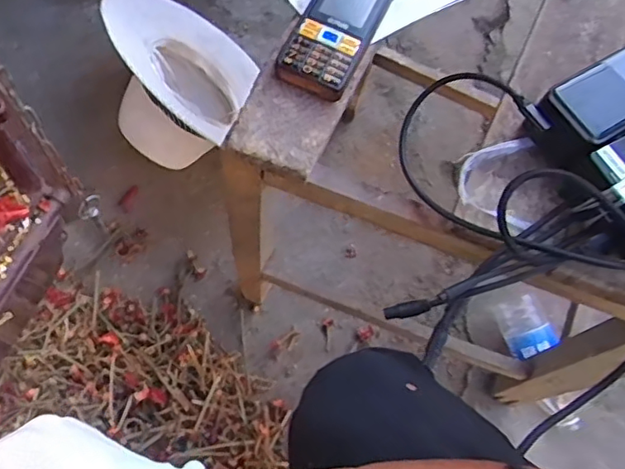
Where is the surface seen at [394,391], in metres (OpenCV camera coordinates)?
(0.052, 0.100, 0.387)

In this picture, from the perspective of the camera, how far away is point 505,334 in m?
0.83

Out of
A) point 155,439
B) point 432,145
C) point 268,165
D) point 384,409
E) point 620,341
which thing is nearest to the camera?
point 384,409

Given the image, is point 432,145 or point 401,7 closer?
point 401,7

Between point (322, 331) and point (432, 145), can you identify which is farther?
point (432, 145)

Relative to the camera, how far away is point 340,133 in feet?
3.05

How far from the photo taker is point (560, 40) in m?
0.50

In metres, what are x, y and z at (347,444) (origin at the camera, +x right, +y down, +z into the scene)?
(0.022, 0.134, 0.385)

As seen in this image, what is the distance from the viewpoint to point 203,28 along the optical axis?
914mm

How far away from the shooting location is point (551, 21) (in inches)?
19.95

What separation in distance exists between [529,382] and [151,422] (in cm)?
43.8

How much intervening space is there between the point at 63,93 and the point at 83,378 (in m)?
0.46

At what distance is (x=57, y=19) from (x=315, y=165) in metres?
0.74

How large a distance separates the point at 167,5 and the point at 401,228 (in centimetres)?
61.5

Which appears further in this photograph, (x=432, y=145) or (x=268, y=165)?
(x=432, y=145)

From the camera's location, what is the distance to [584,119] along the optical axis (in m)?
0.42

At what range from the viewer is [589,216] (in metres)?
0.42

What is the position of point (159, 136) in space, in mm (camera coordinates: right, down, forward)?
(-217, -139, 818)

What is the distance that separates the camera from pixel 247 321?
0.81m

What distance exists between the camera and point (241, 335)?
0.81 m

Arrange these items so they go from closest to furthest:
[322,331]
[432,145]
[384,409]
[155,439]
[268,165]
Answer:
[384,409], [268,165], [155,439], [322,331], [432,145]

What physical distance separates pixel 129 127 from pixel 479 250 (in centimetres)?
54.7

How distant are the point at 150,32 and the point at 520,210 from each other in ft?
1.94
